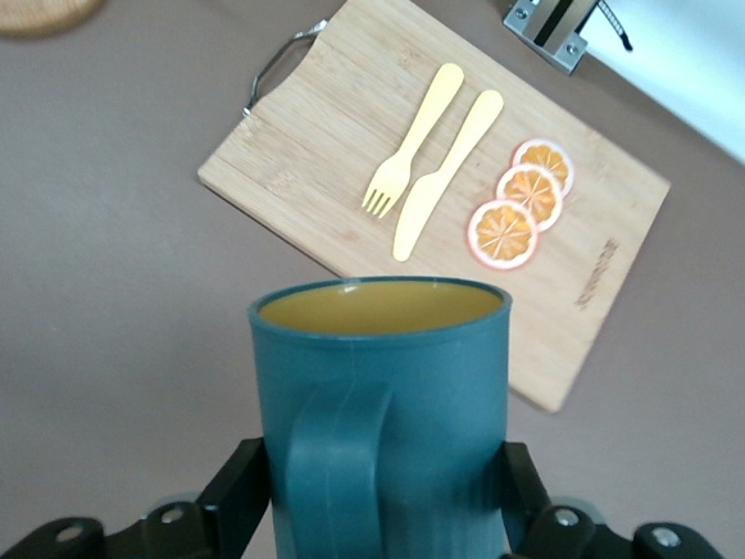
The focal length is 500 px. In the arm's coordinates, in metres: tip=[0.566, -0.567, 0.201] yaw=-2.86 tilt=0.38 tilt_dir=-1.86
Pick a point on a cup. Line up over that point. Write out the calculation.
Cup: pixel (382, 427)
Going straight down, the gripper lands at: (383, 479)
Error right in the image ~ -0.007 m
Error up in the image ~ 0.018 m
Image right, in the arm's axes = (cos(yaw), sin(yaw)) = (cos(-2.86), sin(-2.86)) = (-0.961, -0.278)
Image up, in the arm's axes = (-sin(yaw), cos(yaw)) = (0.278, -0.961)
Move = error right * image right + error up * image up = -0.007 * (-0.961, -0.278) + 0.018 * (0.278, -0.961) = (0.012, -0.015) m
Goal = tip + move = (0.566, -0.567) + (0.012, -0.015) = (0.578, -0.582) m
Length of the move = sqrt(0.012**2 + (-0.015)**2) = 0.019 m
Lined up before the move (within 0.02 m)? 0.019 < 0.02, so yes
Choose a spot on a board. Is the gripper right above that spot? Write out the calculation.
Board: pixel (321, 119)
Going straight down, the gripper lands at: (383, 479)
Error right in the image ~ -0.021 m
Error up in the image ~ 0.247 m
Image right, in the arm's axes = (cos(yaw), sin(yaw)) = (cos(-2.86), sin(-2.86)) = (-0.961, -0.278)
Image up, in the arm's axes = (-sin(yaw), cos(yaw)) = (0.278, -0.961)
Move = error right * image right + error up * image up = -0.021 * (-0.961, -0.278) + 0.247 * (0.278, -0.961) = (0.089, -0.232) m
Goal = tip + move = (0.566, -0.567) + (0.089, -0.232) = (0.655, -0.799) m
Length of the move = sqrt(0.089**2 + (-0.232)**2) = 0.248 m
Lined up (within 0.02 m)? 0.248 >= 0.02, so no
